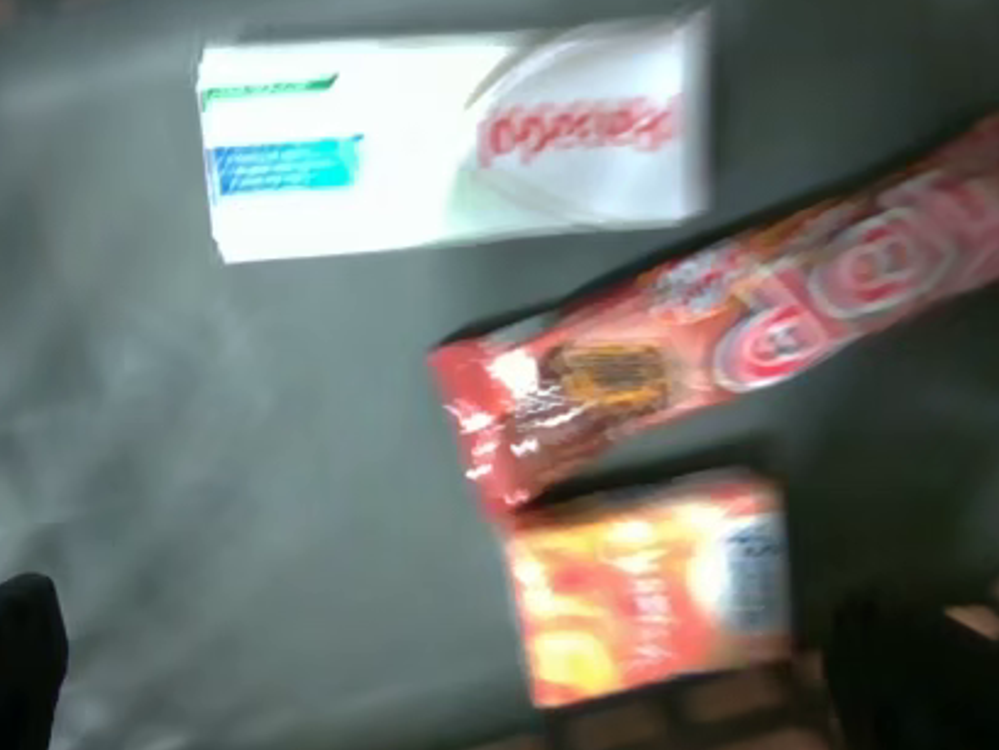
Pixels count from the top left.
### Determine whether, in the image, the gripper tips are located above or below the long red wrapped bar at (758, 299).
In the image, the gripper tips are below the long red wrapped bar at (758, 299).

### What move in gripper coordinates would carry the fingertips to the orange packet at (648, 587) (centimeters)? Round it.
You'd move 6 centimetres right, 9 centimetres down and 10 centimetres forward.

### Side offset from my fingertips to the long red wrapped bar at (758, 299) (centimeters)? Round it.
It comes to 9 centimetres right.

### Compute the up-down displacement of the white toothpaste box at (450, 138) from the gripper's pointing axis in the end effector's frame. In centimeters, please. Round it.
It's 3 centimetres up.

